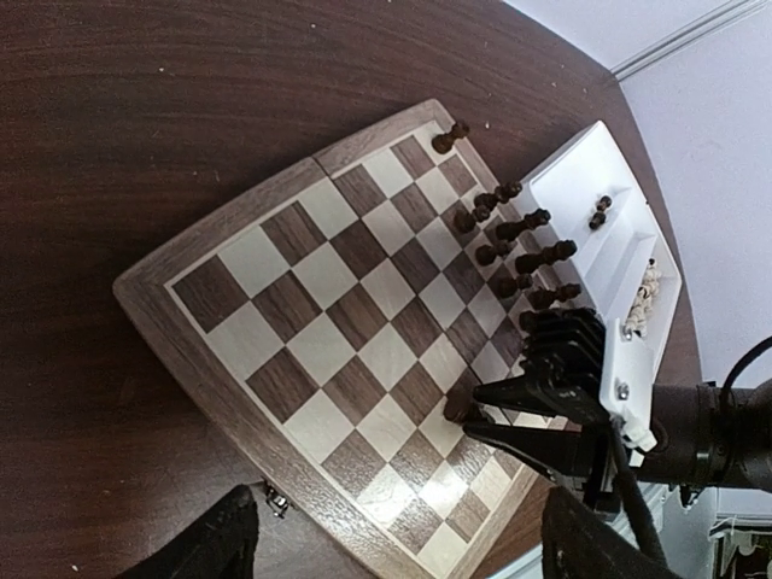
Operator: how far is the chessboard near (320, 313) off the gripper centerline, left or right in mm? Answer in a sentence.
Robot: The TCP must translate sideways to align with the chessboard, by 46 millimetres to the left.
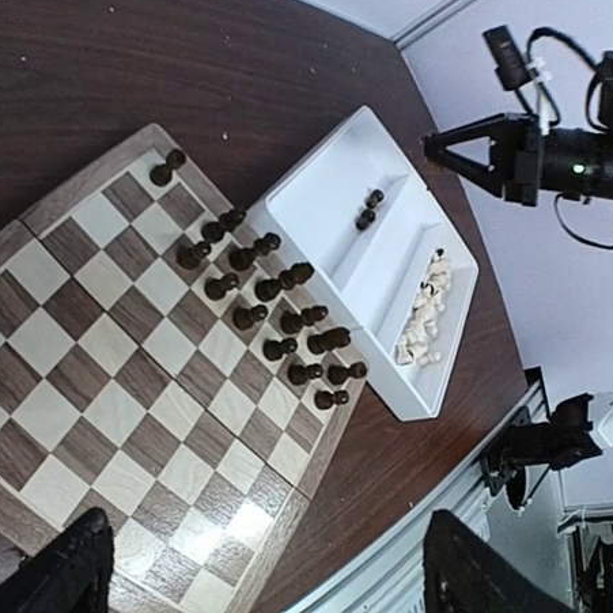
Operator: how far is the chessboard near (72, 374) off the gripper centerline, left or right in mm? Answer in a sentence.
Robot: The TCP must translate sideways to align with the chessboard, by 116 millimetres to the left.
